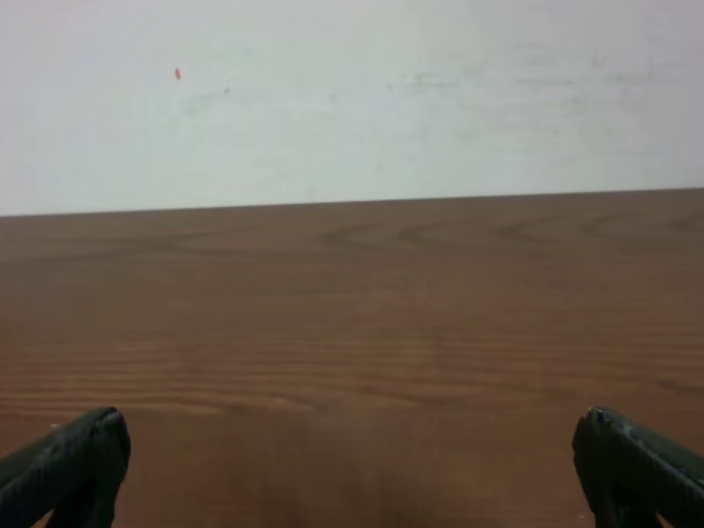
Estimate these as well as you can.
Query: Where in the image can you see a white wall?
Result: 351,88
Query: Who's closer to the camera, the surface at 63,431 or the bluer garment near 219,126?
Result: no bluer garment in this image
Query: What is the distance between the camera and the surface at 489,222? No need to be exact. Say it as you would aloud.
Result: twenty-two inches
Query: Could you estimate how far the surface at 219,264 is from the camera? No need to be exact. Say it as you would aloud.
Result: nineteen inches
